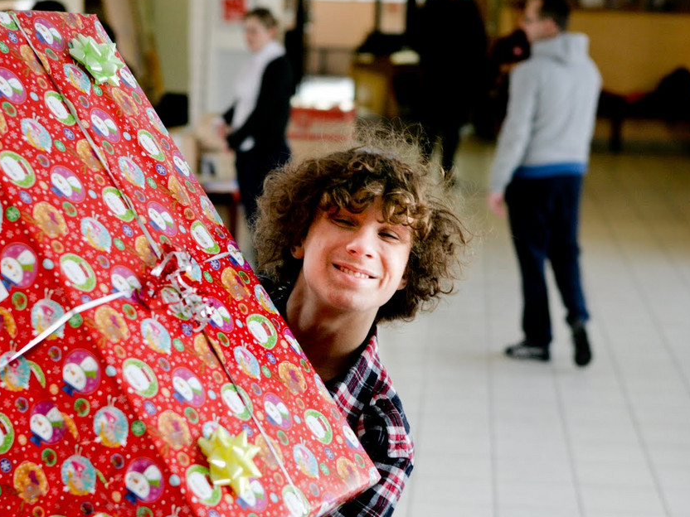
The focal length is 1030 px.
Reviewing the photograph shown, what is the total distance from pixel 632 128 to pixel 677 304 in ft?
20.0

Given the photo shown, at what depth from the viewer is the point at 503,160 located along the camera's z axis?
15.3ft

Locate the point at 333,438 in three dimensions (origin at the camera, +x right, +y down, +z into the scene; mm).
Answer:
(-12, 192, 1097)

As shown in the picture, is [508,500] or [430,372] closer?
[508,500]

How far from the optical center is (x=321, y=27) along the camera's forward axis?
60.3 ft

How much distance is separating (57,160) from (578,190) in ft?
13.1

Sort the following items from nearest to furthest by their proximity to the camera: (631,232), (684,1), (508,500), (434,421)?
(508,500)
(434,421)
(631,232)
(684,1)

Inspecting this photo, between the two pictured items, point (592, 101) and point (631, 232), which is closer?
point (592, 101)

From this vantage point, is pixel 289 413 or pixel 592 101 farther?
pixel 592 101

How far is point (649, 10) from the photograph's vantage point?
38.4 feet

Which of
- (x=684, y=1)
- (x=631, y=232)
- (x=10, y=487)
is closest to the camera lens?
(x=10, y=487)

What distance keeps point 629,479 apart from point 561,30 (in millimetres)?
2095

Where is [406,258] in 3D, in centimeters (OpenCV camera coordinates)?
(8, 0, 140)

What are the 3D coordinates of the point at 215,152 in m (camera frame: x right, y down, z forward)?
(-0.78, -0.64, 6.21)

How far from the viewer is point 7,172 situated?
954 mm

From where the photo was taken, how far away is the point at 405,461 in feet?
4.34

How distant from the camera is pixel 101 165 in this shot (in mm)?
1053

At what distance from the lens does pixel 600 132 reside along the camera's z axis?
11859 millimetres

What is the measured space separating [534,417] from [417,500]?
3.18 feet

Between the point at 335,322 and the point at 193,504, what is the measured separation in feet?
1.63

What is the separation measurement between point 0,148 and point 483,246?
6.73 meters

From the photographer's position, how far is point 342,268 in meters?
1.33

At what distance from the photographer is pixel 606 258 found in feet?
23.4
